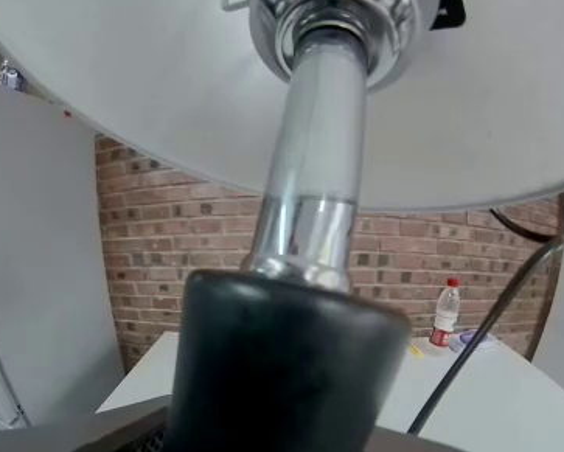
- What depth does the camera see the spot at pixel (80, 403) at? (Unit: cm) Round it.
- 43 cm
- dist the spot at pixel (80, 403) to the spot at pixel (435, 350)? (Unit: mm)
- 1152 mm
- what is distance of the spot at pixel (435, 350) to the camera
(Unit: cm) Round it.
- 62 cm
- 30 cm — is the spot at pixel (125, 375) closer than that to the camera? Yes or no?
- No
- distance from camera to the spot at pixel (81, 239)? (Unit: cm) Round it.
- 59 cm
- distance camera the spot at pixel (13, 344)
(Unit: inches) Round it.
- 11 in
